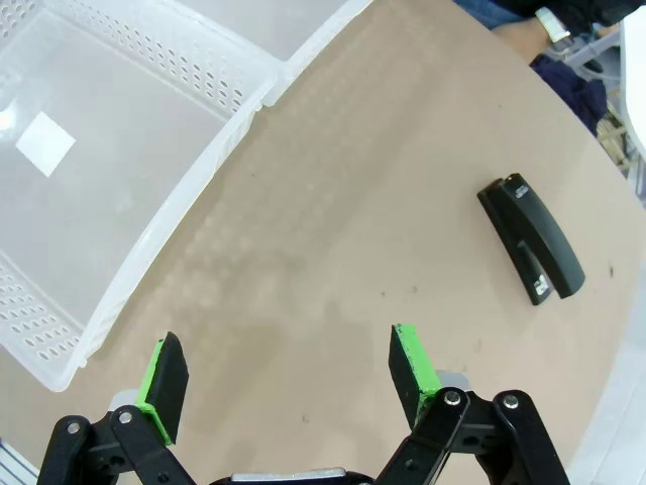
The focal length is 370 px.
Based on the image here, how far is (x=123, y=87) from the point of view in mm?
233

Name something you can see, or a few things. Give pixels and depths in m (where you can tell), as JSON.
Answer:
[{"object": "basket wall", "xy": [193, 193]}, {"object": "black stapler", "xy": [532, 239], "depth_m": 0.264}]

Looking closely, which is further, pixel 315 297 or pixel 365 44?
pixel 365 44

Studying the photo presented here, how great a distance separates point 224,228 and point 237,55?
115 millimetres

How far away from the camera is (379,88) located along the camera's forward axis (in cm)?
28.6

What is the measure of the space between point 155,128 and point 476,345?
304mm

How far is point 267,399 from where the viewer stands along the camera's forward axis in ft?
0.79

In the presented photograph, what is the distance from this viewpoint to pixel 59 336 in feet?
0.59

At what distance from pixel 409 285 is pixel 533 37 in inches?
13.72

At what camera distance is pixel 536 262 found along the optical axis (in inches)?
11.35

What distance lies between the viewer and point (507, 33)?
0.34 m

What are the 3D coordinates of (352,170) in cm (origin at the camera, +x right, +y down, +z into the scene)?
(2.2, -6.0, 27.2)

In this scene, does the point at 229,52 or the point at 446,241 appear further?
the point at 446,241

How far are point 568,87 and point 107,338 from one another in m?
1.40

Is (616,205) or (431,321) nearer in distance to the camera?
(431,321)

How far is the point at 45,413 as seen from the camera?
7.74 inches

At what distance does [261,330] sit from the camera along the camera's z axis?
24.3cm

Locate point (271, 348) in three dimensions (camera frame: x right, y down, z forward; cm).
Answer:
(-3.6, 6.7, 24.4)
